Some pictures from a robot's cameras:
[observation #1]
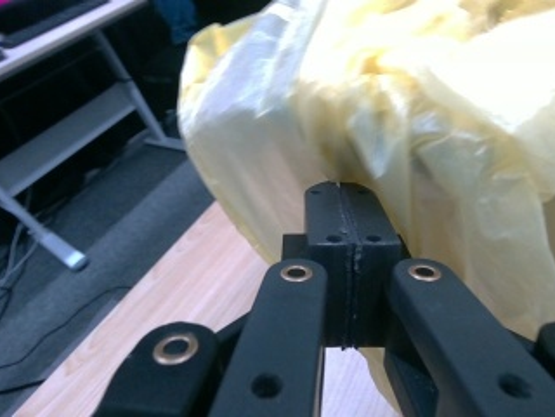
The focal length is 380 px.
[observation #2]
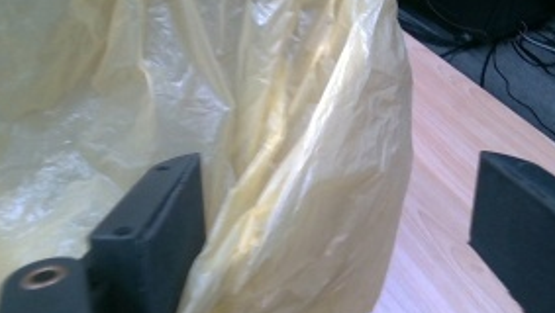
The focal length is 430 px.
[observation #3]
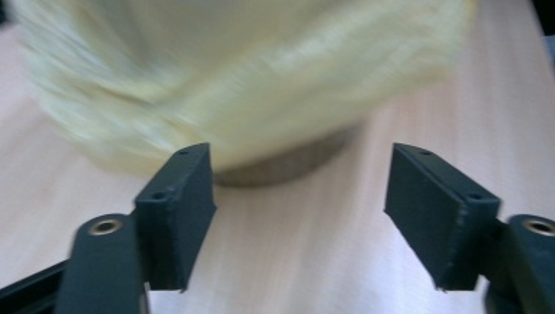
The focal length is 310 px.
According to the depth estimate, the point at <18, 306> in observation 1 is 149cm from the camera.
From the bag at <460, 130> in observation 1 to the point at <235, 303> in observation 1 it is 32cm.
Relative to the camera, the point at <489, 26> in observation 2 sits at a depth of 152cm.
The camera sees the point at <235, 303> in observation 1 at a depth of 38cm.
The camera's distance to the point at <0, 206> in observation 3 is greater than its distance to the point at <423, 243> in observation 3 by 13cm.
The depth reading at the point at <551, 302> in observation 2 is 7cm.
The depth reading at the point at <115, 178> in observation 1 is 201cm.
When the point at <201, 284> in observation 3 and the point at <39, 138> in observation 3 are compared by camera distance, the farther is the point at <39, 138> in observation 3.
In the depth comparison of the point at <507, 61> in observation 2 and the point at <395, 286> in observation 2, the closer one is the point at <395, 286> in observation 2.
